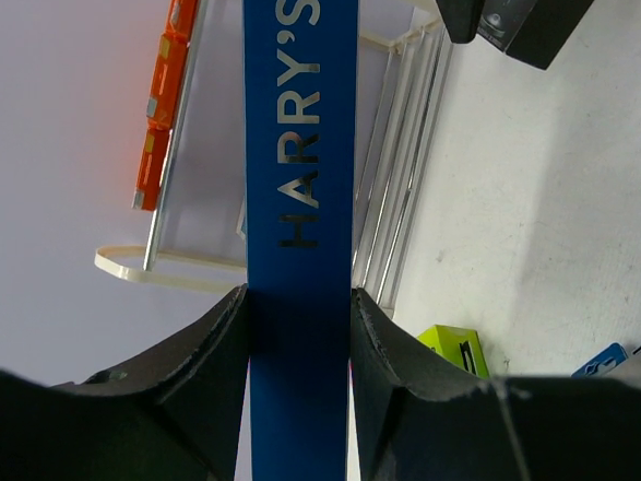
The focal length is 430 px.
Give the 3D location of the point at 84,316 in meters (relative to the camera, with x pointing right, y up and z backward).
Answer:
(-0.374, -0.120, -0.673)

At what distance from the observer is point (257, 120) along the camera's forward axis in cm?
12.6

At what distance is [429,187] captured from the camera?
0.61 meters

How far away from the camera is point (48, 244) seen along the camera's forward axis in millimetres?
642

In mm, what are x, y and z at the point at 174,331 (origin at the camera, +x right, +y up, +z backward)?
(-247, -154, -722)

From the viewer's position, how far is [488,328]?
17.71 inches

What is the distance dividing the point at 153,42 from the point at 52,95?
0.17m

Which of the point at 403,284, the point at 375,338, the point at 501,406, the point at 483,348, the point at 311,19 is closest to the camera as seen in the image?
the point at 501,406

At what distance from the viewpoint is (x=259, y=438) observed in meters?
0.14

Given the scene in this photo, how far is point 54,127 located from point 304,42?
64.3 centimetres

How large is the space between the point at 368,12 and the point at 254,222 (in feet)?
2.41

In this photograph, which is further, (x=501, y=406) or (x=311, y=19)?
(x=311, y=19)

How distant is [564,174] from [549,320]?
0.445 ft

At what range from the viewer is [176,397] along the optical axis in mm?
64

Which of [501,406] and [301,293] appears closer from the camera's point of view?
[501,406]

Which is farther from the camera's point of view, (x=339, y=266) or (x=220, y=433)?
(x=339, y=266)

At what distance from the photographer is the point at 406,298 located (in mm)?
613

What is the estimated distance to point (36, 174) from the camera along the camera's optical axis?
2.049ft

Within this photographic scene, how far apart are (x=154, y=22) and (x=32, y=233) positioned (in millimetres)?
367

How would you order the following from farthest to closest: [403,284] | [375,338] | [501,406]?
1. [403,284]
2. [375,338]
3. [501,406]

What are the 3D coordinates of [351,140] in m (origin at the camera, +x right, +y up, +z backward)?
(0.009, 0.029, -0.127)

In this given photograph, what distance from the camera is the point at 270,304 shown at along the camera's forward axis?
0.14 metres

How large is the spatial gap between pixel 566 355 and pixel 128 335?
0.63 m
